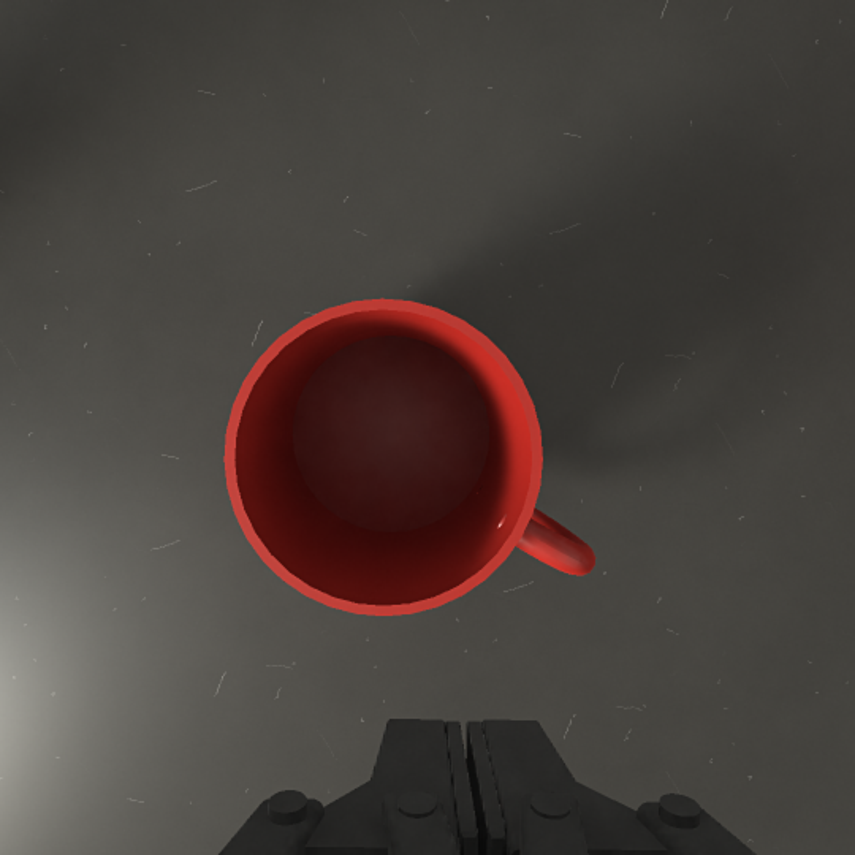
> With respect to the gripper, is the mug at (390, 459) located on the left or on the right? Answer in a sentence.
In this image, the mug at (390, 459) sits on the gripper's left.
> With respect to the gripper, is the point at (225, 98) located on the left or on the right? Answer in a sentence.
In this image, the point at (225, 98) sits on the gripper's left.
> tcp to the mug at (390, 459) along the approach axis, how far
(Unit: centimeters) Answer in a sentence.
For the fingertips to be even with the mug at (390, 459), the arm must advance 20 cm.
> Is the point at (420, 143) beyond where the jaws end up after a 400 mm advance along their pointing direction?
No
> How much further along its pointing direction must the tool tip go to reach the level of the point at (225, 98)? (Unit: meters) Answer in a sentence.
The gripper's remaining advance to be level with the point at (225, 98) is 0.21 m.
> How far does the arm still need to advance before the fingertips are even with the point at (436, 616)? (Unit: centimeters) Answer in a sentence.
Measured along the approach axis, the fingertips are short of the point at (436, 616) by 20 cm.
